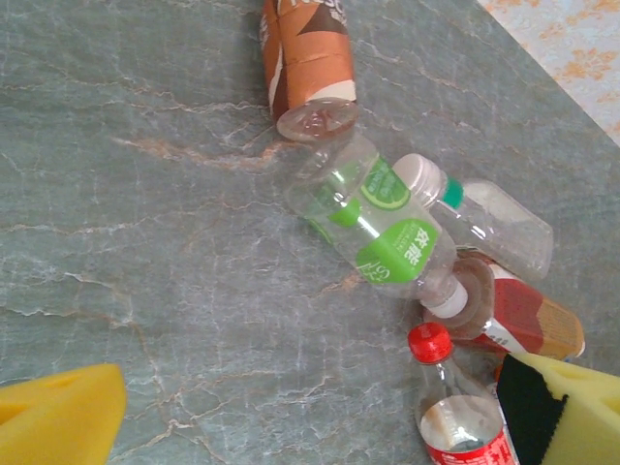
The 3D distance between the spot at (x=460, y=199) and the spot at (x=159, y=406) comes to 0.251 m.
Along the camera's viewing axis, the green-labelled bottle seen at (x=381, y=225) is 0.238 m out.
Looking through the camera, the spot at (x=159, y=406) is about 0.216 m away.
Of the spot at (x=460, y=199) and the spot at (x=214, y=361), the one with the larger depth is the spot at (x=460, y=199).
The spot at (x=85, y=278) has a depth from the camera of 0.203 m.
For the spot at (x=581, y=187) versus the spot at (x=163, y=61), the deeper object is the spot at (x=581, y=187).
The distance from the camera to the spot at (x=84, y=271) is 0.203 m.
